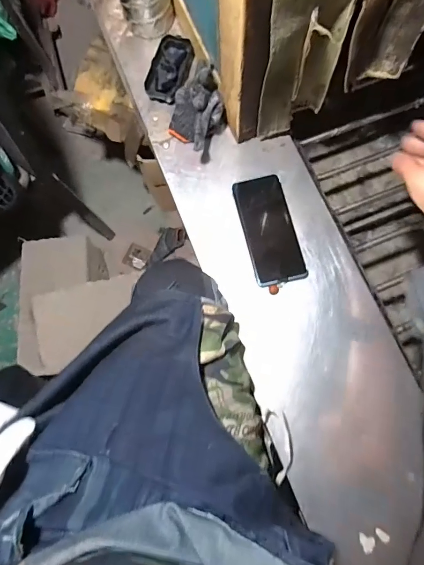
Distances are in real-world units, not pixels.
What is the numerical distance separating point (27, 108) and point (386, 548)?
4.634ft

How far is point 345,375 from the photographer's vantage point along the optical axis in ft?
1.629

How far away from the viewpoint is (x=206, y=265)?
0.538 meters

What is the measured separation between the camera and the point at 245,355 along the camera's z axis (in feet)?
1.647

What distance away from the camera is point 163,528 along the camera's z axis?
0.363 meters

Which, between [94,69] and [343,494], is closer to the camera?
[343,494]

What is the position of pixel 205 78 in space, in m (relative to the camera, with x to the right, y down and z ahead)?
(-0.008, -0.284, 0.508)

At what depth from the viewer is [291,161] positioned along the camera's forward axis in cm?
56.3

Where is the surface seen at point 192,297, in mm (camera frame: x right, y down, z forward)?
(-23, 18, 441)

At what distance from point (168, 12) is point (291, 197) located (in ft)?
1.242

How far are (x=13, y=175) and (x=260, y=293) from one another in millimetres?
641

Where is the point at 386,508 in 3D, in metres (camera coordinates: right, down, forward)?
(0.218, 0.280, 0.459)

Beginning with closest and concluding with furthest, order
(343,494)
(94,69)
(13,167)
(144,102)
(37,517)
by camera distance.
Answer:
1. (37,517)
2. (343,494)
3. (144,102)
4. (13,167)
5. (94,69)

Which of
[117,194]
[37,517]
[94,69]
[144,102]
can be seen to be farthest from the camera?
[117,194]

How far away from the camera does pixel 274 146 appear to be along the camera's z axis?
1.869 feet

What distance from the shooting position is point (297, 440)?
478 millimetres

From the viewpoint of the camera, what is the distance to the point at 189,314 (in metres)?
0.431

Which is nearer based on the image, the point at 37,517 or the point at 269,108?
the point at 37,517

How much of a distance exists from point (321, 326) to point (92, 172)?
1063 mm

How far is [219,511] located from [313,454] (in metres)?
0.158

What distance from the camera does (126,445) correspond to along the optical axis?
394 mm

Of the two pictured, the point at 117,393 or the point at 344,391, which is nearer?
the point at 117,393

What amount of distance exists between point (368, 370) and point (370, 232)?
283 millimetres
